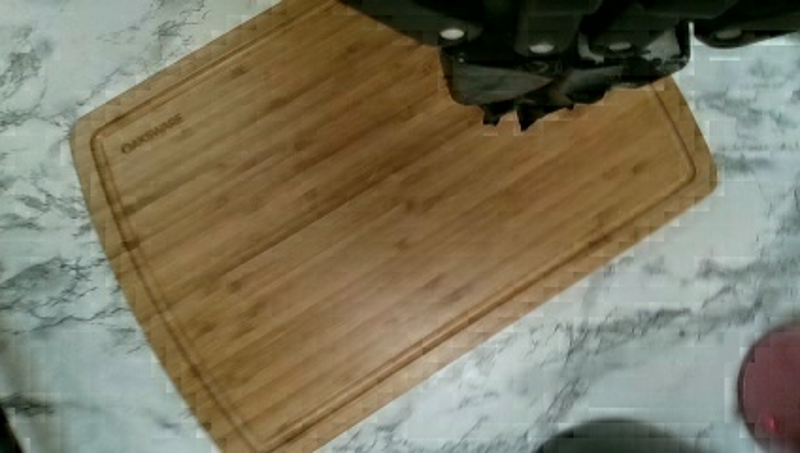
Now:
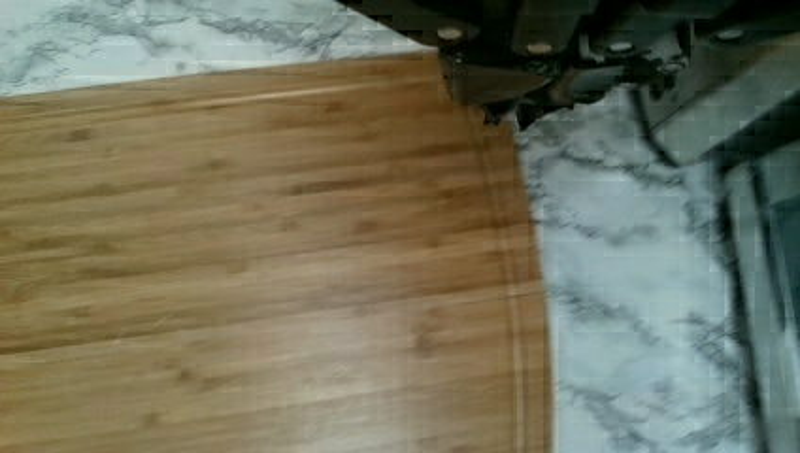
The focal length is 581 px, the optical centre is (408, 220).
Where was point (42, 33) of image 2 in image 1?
[159, 15]
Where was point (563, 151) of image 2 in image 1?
out of view
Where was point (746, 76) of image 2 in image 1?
out of view
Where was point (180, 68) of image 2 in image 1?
out of view
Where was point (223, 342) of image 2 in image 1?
[422, 173]
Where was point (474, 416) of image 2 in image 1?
[632, 147]
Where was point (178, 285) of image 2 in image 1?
[368, 148]
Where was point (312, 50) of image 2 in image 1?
out of view
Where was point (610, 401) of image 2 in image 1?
[723, 101]
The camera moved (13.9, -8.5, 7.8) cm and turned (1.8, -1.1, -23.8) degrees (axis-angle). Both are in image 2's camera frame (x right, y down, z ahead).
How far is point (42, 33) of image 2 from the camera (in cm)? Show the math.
Same point in image 1: (159, 15)
Lens distortion: small
Without the rotation = (159, 15) rotated by (-1.8, 1.1, 23.8) degrees = (273, -43)
Shift in x = 273 - 42 = 231 px
Pixels from centre = 273 - 408 = -135 px
Depth = (focal length * move right - pixels from centre * move ahead) / shift = (581 * 13.9 - (-135) * 7.8) / 231 = (8075.9 - (-1053)) / 231 = 9128.9 / 231 = 39.5 cm
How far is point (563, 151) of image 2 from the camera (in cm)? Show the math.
Same point in image 1: out of view, so can't triangulate
Estimated depth ~ 40.1 cm
